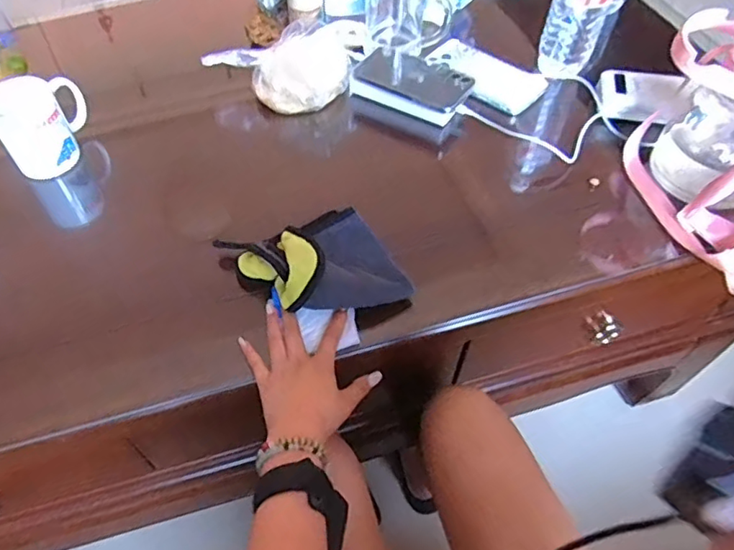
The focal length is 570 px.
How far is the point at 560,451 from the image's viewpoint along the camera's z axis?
1.215 meters

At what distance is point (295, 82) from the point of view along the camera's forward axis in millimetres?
743

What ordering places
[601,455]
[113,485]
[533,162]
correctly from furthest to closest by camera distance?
[601,455]
[533,162]
[113,485]

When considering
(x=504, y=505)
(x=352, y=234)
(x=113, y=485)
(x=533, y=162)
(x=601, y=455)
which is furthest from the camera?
(x=601, y=455)

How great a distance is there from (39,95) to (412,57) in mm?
486

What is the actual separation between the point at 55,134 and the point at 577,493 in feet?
3.784

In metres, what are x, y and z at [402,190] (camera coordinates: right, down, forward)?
(0.062, -0.158, 1.087)

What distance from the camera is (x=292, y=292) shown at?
0.554m

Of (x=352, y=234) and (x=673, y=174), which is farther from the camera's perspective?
(x=673, y=174)

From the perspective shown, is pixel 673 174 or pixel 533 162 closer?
pixel 673 174

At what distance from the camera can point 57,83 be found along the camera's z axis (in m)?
0.674

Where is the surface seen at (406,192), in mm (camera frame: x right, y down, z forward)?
(70, -154, 1082)

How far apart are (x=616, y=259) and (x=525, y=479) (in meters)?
0.372

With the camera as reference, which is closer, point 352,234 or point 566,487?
point 352,234

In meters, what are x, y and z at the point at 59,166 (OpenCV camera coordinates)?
(-0.395, -0.140, 0.690)

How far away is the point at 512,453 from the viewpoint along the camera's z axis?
1.887 feet

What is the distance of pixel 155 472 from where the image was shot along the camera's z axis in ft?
2.284

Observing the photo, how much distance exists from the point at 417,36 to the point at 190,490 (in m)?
0.706

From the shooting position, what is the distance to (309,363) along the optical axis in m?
0.531

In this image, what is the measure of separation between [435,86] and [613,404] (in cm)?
72.6

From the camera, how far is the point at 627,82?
76.5cm

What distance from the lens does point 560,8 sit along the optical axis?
2.451 feet

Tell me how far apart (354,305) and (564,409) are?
77.6cm
